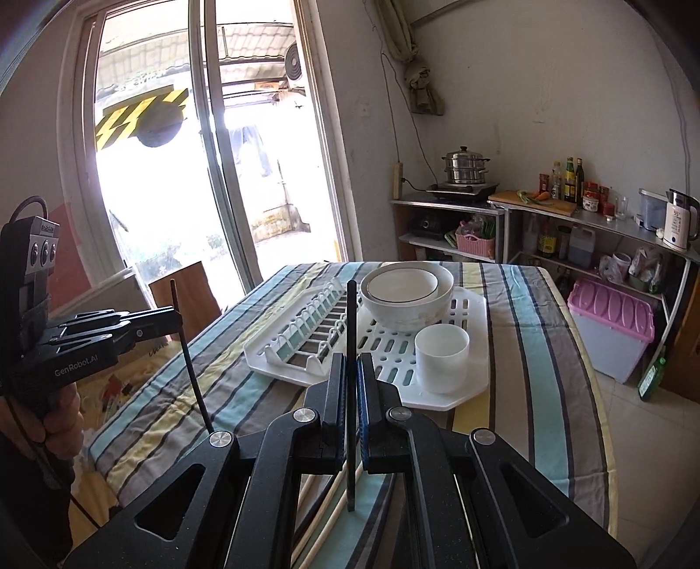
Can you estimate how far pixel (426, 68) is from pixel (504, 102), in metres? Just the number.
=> 0.6
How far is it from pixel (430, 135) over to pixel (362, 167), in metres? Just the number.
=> 0.7
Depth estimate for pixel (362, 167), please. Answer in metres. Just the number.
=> 1.4
